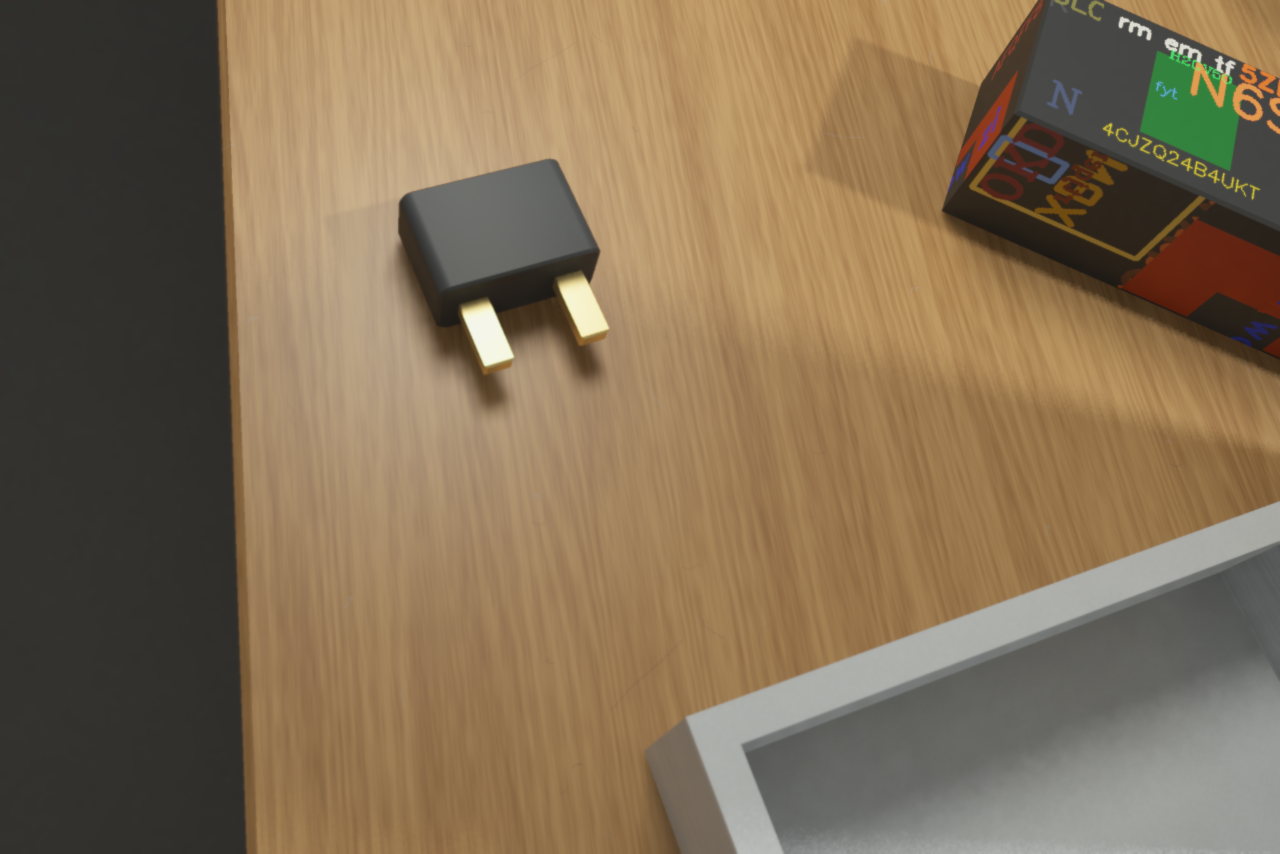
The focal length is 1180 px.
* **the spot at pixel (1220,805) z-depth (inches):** 9.6
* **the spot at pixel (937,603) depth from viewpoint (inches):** 10.0
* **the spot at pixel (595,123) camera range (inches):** 11.4
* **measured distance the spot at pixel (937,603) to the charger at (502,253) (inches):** 4.7
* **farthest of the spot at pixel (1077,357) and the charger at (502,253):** spot at pixel (1077,357)
